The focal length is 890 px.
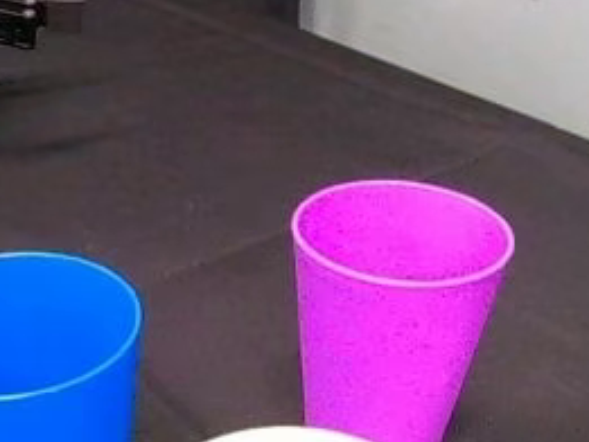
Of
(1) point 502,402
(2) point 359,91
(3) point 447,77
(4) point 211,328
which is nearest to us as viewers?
(1) point 502,402

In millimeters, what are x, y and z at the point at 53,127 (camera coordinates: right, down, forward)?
(-142, -54, 525)

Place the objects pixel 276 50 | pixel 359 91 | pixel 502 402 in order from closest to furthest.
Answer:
1. pixel 502 402
2. pixel 359 91
3. pixel 276 50

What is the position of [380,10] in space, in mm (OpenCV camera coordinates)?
(92, -229, 1031)

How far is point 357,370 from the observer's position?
0.840 feet

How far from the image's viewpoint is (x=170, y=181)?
471 millimetres

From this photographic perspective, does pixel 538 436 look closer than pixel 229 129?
Yes

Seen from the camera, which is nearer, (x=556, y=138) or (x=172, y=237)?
(x=172, y=237)

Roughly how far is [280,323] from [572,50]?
0.587 m

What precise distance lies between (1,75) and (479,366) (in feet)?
1.309

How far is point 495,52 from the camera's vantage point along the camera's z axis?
0.920m

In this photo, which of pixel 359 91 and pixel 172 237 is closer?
pixel 172 237

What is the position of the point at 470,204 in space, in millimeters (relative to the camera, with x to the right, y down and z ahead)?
(54, -4, 280)

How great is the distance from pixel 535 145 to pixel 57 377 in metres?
0.362

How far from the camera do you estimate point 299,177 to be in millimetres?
482

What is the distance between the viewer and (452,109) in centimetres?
57.8

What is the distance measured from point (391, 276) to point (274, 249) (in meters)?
0.119

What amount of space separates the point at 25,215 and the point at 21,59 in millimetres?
232

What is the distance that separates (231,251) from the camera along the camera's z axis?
1.342 feet

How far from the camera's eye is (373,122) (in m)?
0.554

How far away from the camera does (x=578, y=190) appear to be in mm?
482

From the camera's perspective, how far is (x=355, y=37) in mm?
1075

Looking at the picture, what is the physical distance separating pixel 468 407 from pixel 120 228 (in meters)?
0.190
